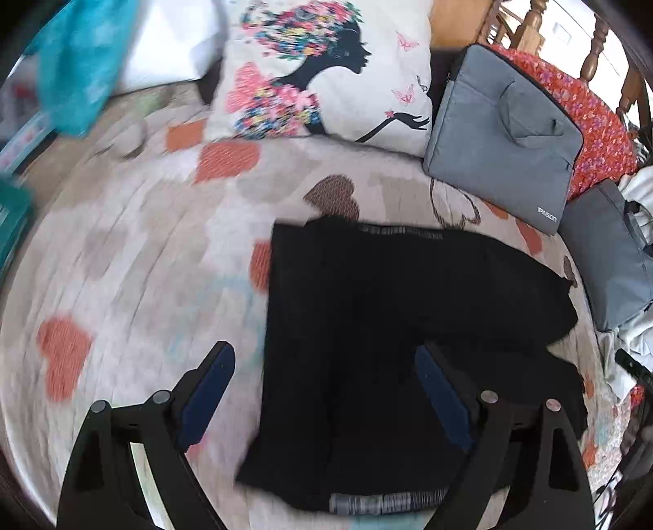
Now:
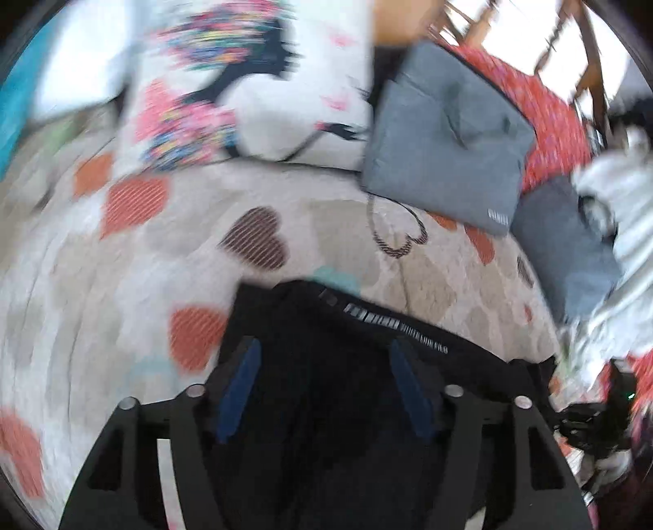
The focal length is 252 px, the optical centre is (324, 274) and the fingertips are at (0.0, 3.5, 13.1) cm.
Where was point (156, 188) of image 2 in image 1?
[247, 150]
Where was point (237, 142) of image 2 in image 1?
[319, 121]
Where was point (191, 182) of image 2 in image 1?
[278, 150]
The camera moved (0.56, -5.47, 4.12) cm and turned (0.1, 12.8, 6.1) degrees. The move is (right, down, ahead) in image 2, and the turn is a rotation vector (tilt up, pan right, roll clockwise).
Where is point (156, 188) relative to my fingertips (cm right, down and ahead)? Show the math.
Match in image 1: (247, 150)
Lens distortion: significant, but it mostly cancels in the depth
Without the rotation = (247, 150) rotated by (-0.1, -12.8, -6.1) degrees = (165, 150)
Shift in y = 150 - 188 = -38 px
Pixels from centre = 150 - 274 = -124 px
Depth = (focal length * move down - pixels from centre * move ahead) / shift = (252 * (-5.47) - (-124) * 4.12) / (-38) = (-1378.44 - (-510.88)) / (-38) = -867.56 / (-38) = 22.8 cm
Right of the camera ~ -19.2 cm
Down from the camera ~ -9.9 cm
From the fingertips = (right, down, depth) - fingertips = (-19.2, -9.9, 22.8) - (0.0, 3.5, 13.1) = (-19.2, -13.4, 9.7) cm
Between the fingers? no
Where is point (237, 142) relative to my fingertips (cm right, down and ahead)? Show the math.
Match in image 1: (319, 121)
Lens distortion: too large to triangulate
Depth by eye ~ 27.1 cm
Right of the camera ~ -11.0 cm
Down from the camera ~ -16.6 cm
From the fingertips = (right, down, depth) - fingertips = (-11.0, -16.6, 27.1) - (0.0, 3.5, 13.1) = (-11.0, -20.1, 14.0) cm
Between the fingers? no
